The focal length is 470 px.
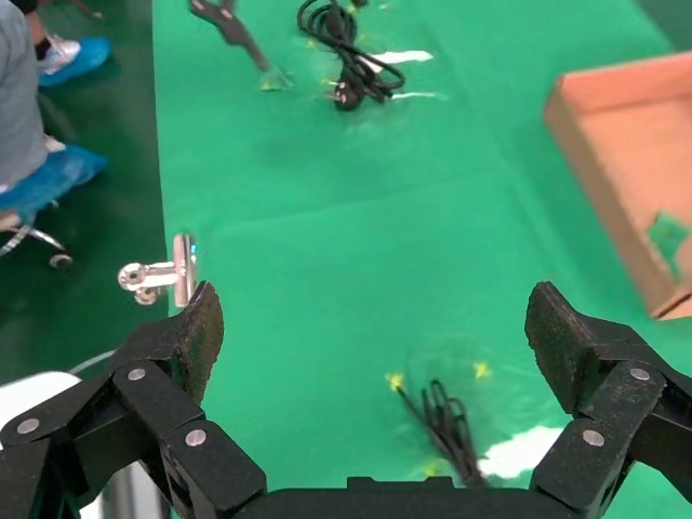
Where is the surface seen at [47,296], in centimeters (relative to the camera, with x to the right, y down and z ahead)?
(-77.8, 9.7, 121.0)

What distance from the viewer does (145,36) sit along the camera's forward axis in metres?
1.756

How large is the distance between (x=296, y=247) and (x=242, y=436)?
6.57 inches

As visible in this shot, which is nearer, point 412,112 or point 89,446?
point 89,446

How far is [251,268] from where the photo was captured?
0.419m

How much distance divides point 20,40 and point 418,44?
827mm

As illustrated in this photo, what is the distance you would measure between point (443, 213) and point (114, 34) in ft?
6.019

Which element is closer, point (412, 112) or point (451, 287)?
point (451, 287)

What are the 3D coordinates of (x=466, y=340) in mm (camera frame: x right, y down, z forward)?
(97, 65, 380)

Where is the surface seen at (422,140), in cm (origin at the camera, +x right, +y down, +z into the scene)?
(7.8, -12.3, 48.6)

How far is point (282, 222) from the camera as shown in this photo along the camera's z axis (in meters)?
0.442

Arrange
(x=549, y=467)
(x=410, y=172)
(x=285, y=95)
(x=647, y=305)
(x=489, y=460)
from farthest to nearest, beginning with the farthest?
(x=285, y=95), (x=410, y=172), (x=647, y=305), (x=489, y=460), (x=549, y=467)

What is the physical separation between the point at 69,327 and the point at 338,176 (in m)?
1.015

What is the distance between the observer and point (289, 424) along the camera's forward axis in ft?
1.159

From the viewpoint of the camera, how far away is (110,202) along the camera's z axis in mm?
1361

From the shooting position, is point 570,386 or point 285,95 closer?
point 570,386

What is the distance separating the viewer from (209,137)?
1.631 feet

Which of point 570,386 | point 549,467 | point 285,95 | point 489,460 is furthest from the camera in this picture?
point 285,95

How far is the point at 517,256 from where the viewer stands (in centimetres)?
41.6

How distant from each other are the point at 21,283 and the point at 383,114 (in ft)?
3.864

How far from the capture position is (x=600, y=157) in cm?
42.0

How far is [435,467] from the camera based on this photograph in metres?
0.335

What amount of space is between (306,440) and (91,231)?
1200 mm
